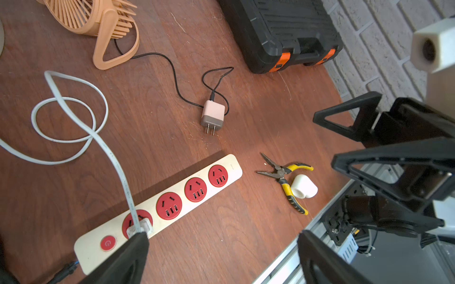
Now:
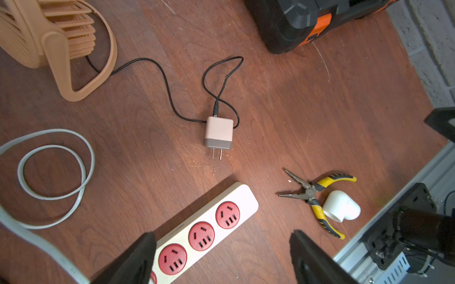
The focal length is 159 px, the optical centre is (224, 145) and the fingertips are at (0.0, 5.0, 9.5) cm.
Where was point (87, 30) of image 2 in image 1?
[129, 18]
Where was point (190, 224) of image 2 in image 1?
[187, 177]
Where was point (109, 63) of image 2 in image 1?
[133, 49]
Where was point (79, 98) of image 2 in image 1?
[105, 67]
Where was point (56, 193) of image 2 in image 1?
[64, 139]
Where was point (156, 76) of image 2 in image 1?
[167, 67]
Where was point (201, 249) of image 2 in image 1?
[195, 200]
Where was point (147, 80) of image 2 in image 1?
[159, 69]
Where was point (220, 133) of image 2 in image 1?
[215, 114]
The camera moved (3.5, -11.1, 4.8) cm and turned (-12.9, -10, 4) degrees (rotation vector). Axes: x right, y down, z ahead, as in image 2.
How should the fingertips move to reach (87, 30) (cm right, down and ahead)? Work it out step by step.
Match in image 1: (129, 18)
Lens distortion: small, but non-square pixels can throw off triangulation
Depth by eye ≈ 18.0 cm
Right of the camera ≈ -15.5 cm
Down from the camera ≈ -12.3 cm
Offset = (right, down, depth) - fingertips = (-15.5, -12.3, 18.0) - (0.0, 5.0, 9.5) = (-15.5, -17.3, 8.5) cm
Between the fingers? no
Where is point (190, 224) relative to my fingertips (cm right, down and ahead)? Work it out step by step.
Match in image 1: (187, 177)
Lens distortion: small
Without the rotation = (187, 177) rotated by (12.9, 10, -4) degrees = (217, 142)
Disparity in y = 142 - 224 = -82 px
Pixels from centre = 142 - 145 = -3 px
Depth = (focal length × move down - pixels from centre × move ahead) / disparity = (159 × (-11.1) - (-3) × 4.8) / (-82) = (-1764.9 - (-14.4)) / (-82) = -1750.5 / (-82) = 21.3 cm
Right of the camera ≈ -4.5 cm
Down from the camera ≈ 9.8 cm
Offset = (right, down, depth) - fingertips = (-4.5, 9.8, 21.3) - (0.0, 5.0, 9.5) = (-4.5, 4.8, 11.8) cm
Between the fingers? no
